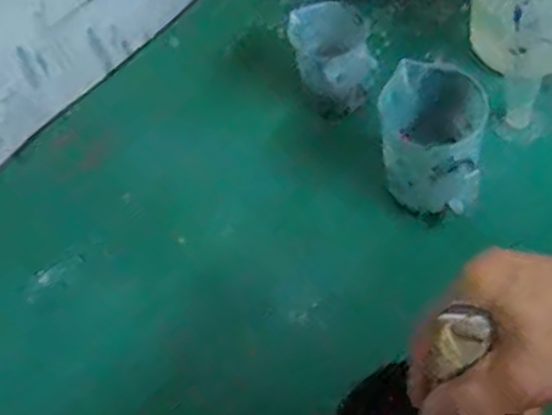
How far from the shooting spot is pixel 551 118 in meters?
0.698

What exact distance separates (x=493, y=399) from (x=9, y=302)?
0.500 meters

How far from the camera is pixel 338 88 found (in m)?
0.701

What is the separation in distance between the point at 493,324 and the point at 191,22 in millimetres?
594

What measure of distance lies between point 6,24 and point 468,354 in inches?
23.28

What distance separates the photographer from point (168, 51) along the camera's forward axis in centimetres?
81.7

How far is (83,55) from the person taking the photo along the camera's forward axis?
832 mm

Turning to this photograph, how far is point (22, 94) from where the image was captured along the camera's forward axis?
790 millimetres

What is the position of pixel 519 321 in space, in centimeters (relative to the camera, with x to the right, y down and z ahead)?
(11.4, 5.4, 32.1)

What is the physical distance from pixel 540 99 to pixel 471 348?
17.56 inches

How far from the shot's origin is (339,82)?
2.290ft

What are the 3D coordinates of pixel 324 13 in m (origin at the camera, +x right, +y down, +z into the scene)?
(0.049, -0.184, 0.693)

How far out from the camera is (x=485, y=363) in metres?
0.327

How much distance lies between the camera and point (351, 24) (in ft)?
2.288

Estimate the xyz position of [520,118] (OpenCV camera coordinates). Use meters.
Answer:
(0.250, -0.090, 0.703)

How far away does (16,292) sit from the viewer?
0.704 meters
